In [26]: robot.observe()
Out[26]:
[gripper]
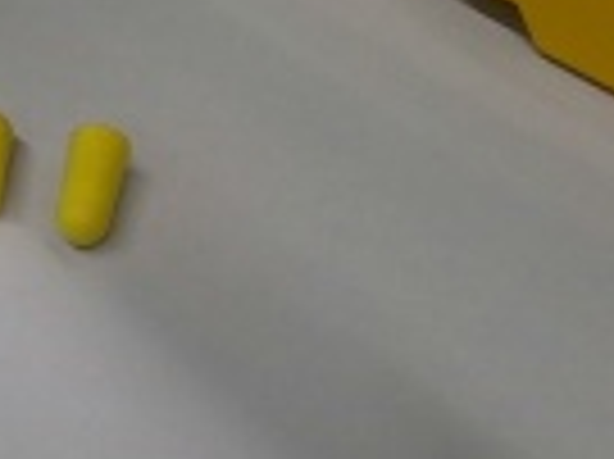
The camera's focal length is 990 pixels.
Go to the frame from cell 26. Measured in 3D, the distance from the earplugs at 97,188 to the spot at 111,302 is 23 mm.
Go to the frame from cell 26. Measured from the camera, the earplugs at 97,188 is 190 mm away.
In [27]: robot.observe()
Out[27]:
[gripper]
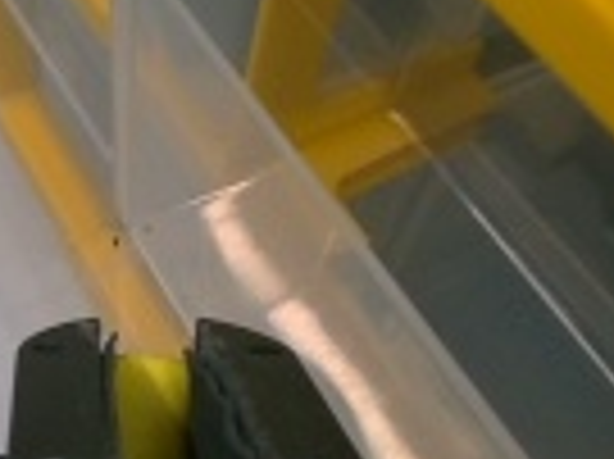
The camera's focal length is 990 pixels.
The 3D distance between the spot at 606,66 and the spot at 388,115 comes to 113 mm.
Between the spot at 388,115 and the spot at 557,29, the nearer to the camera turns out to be the spot at 557,29.
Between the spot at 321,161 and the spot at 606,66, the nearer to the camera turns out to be the spot at 606,66.
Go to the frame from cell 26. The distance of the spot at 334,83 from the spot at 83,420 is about 102 mm.
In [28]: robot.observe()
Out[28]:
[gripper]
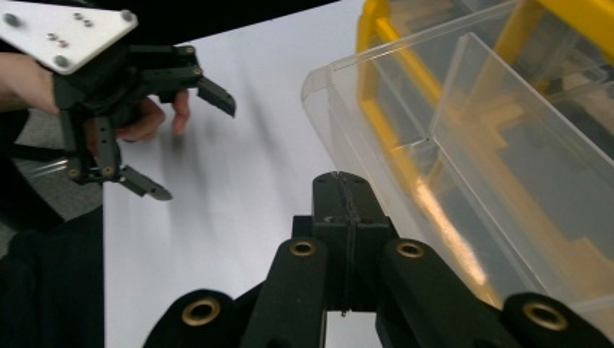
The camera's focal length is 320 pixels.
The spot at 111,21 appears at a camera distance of 210 mm.
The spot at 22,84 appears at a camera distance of 255 mm.
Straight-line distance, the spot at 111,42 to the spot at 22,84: 109 mm.
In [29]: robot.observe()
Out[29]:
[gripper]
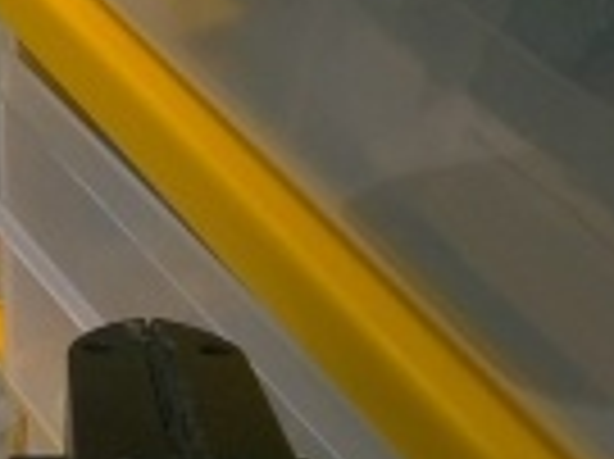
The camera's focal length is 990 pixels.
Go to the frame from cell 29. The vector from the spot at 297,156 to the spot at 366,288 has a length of 15 mm.
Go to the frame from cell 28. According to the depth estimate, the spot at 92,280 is 336 mm from the camera.
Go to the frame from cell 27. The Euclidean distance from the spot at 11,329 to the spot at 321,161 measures 143 mm.
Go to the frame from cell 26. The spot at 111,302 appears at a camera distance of 184 mm.
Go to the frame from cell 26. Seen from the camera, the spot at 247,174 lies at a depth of 210 mm.
